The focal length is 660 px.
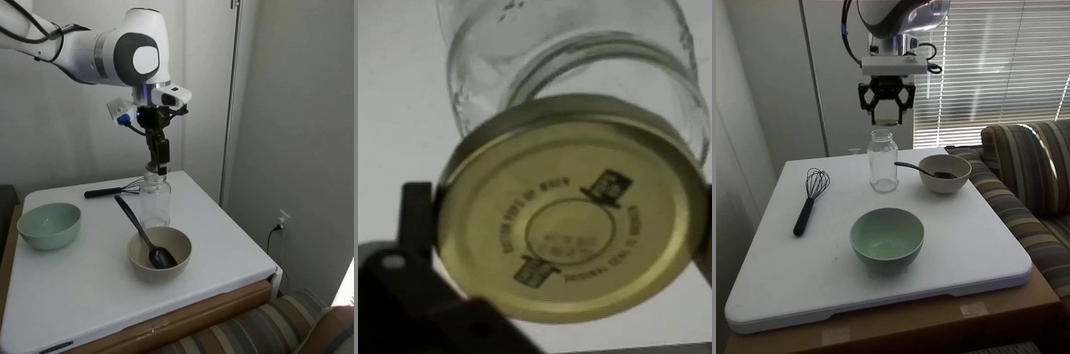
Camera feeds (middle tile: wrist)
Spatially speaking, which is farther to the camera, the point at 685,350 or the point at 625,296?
the point at 685,350

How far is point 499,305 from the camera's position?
16.3 cm

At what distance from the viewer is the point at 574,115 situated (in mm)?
144

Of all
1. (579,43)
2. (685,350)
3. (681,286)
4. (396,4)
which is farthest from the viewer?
(685,350)

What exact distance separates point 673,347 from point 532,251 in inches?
13.43

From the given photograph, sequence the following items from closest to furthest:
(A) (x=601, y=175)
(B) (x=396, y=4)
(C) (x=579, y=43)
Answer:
1. (A) (x=601, y=175)
2. (C) (x=579, y=43)
3. (B) (x=396, y=4)

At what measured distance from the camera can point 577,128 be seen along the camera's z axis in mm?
143

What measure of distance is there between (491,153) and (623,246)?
0.04m

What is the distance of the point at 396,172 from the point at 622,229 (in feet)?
0.75

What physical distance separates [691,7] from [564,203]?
229 millimetres

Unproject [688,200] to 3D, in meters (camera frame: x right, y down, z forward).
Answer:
(0.034, 0.005, 0.156)

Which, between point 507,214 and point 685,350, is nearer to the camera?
point 507,214

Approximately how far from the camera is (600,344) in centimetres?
45.6

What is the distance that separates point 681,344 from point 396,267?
38.2 cm

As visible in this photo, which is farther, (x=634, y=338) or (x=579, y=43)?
(x=634, y=338)

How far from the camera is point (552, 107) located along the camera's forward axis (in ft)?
0.48

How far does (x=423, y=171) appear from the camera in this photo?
0.37 m

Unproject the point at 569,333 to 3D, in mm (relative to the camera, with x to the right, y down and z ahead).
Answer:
(22, 103, 448)

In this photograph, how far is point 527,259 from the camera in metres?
0.16

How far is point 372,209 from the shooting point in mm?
373

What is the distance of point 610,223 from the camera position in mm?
156

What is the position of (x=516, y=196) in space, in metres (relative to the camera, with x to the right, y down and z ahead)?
(-0.004, 0.004, 0.149)

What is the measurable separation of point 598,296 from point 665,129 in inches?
1.75
